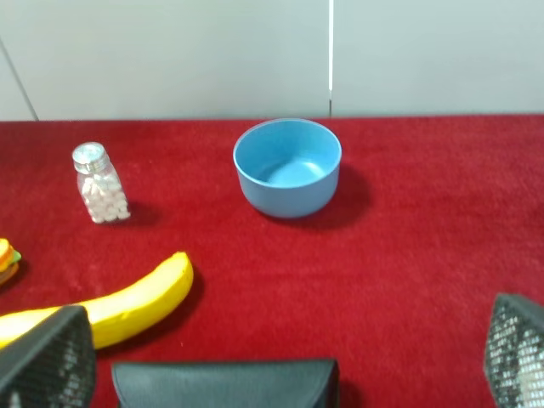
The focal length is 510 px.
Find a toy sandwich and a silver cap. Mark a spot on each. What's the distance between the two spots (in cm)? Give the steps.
Toy sandwich: at (14, 255), depth ~ 50.8 cm
Silver cap: at (89, 156), depth ~ 50.1 cm
Difference in the image plane ~ 12.2 cm
Depth difference = 50.8 - 50.1 = 0.7 cm
Total distance = sqrt(difference in the image plane**2 + depth difference**2) = sqrt(12.2**2 + 0.7**2) = 12.2 cm
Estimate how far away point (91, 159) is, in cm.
50.0
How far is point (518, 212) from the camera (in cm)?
52.6
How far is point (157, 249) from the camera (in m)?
0.523
